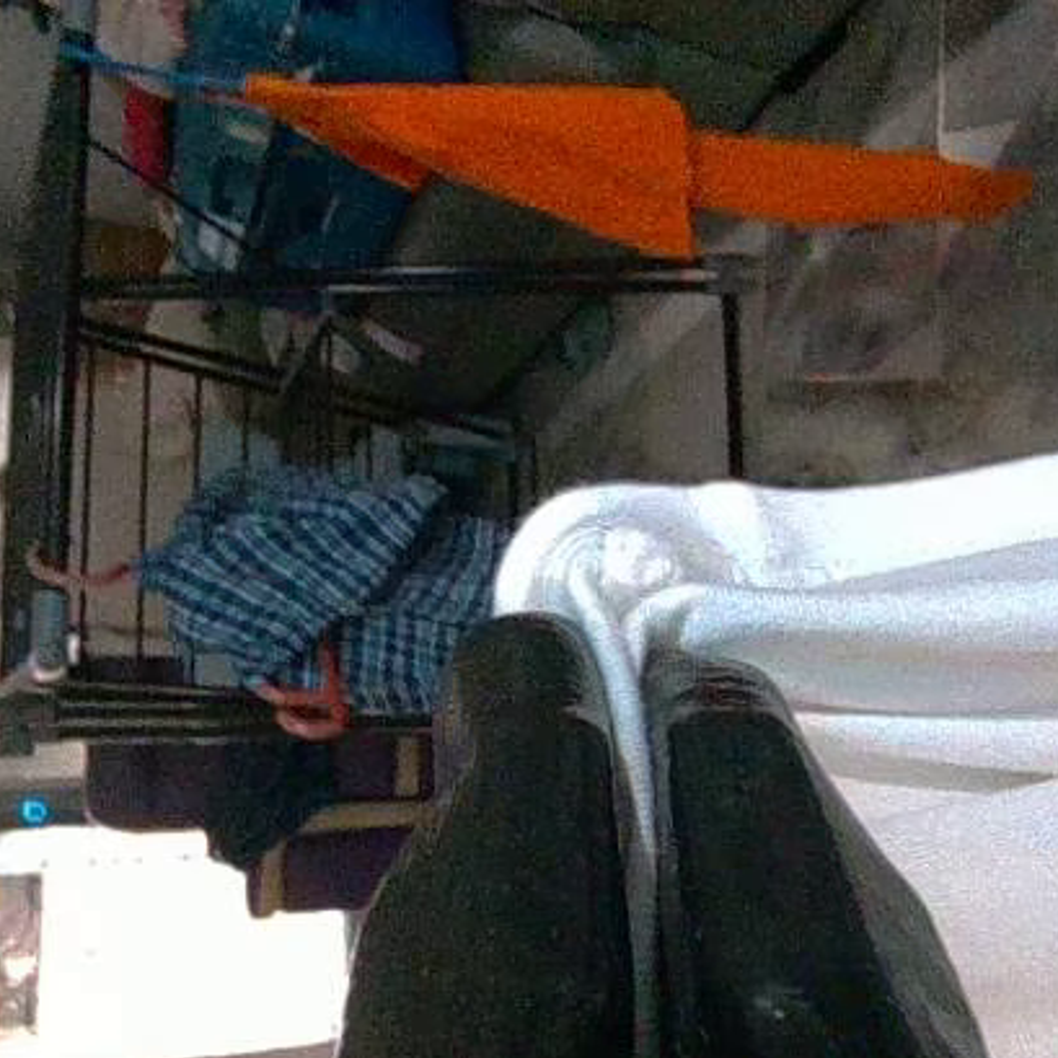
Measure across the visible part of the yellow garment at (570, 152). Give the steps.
Physical span ≈ 48.5 cm
Endpoints: (249, 79), (878, 222)
Span in pixels = √((878 - 249)² + (222 - 79)²) = 645 px
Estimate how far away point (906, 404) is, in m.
1.003
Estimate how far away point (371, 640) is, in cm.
71.5
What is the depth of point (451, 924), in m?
0.061
